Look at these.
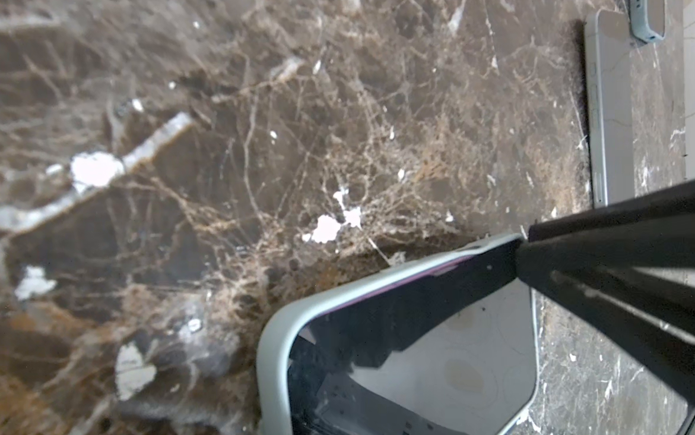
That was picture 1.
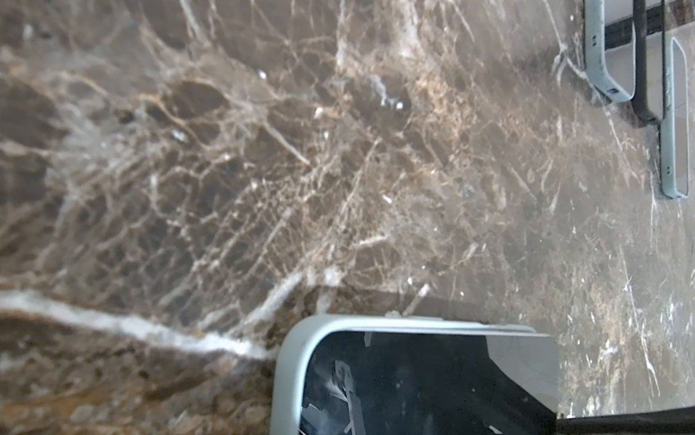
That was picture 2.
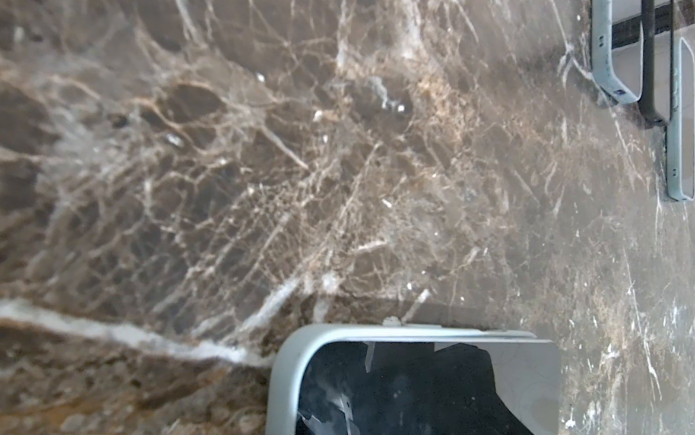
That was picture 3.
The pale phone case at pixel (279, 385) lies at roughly 9.3 cm from the camera.
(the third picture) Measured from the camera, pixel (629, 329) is 34.2 cm away.
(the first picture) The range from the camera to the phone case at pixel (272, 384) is 9.1 cm.
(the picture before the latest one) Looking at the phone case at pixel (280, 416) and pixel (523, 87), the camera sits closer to the phone case at pixel (280, 416).
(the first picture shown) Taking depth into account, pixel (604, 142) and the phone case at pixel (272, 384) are 28.0 cm apart.
